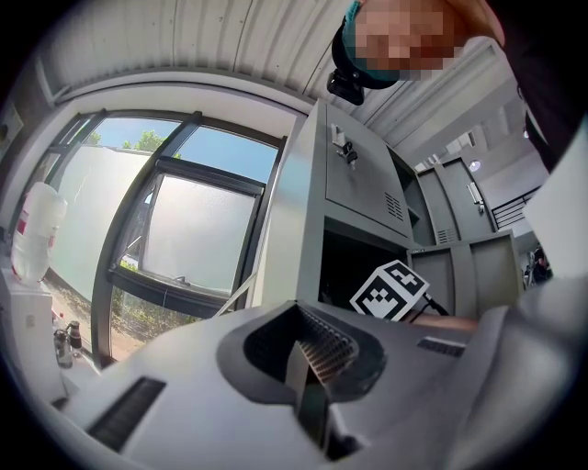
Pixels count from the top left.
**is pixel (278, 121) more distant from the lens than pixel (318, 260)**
Yes.

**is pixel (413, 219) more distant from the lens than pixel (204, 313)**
No.

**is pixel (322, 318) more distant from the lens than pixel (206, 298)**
No.

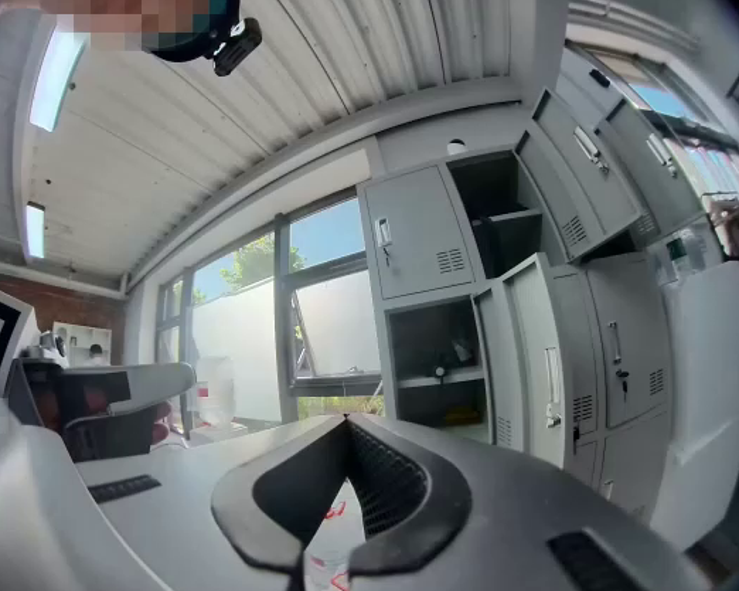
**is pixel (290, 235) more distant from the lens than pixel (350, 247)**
Yes.

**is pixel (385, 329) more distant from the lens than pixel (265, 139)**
No.

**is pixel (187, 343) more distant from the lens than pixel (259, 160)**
Yes.

